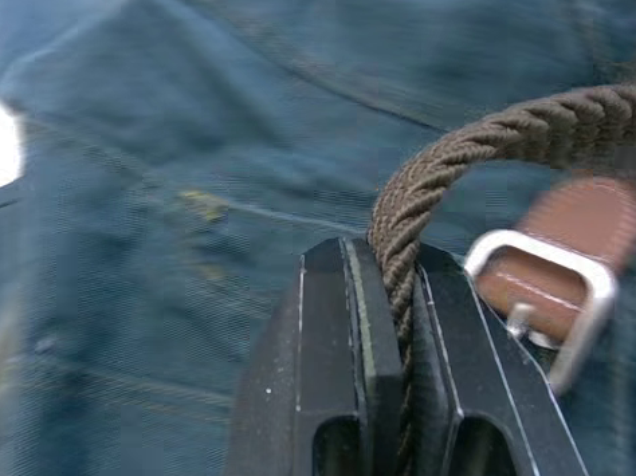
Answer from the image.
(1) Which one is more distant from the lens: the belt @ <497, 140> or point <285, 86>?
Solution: point <285, 86>
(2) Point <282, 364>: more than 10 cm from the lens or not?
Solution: no
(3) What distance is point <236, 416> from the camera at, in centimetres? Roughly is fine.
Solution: 6
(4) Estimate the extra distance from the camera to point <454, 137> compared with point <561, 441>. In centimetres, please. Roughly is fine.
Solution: 3
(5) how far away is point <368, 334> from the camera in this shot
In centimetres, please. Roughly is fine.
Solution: 6
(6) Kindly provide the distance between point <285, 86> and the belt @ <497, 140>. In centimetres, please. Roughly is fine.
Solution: 16
